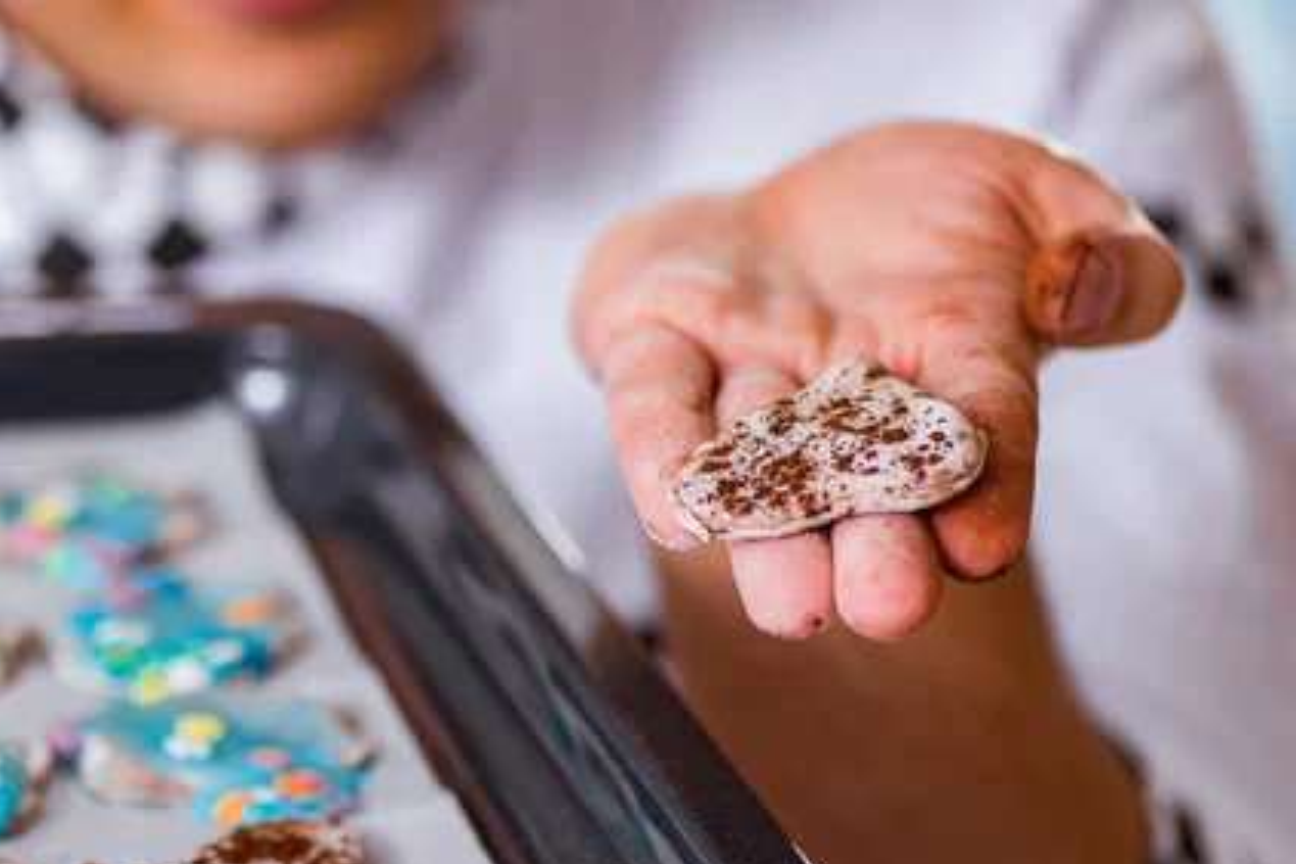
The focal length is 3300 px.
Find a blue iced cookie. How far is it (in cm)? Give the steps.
Position in the image: (225, 758)
Endpoints: (56, 742), (366, 764)
Size in the image = √((366 − 56)² + (764 − 742)²) = 311 px
Real size ≈ 6.5 cm
Distance = focal length × real size / size in the image = 3300 × 6.5 / 311 = 69.0 cm
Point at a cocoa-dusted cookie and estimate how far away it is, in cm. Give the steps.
Position in the image: (831, 458)
Endpoints: (672, 494), (975, 427)
Size in the image = √((975 − 672)² + (494 − 427)²) = 310 px
Real size ≈ 5.5 cm
Distance = focal length × real size / size in the image = 3300 × 5.5 / 310 = 58.5 cm
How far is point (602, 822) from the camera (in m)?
0.63
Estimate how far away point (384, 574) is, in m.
0.78
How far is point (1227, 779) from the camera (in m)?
0.86
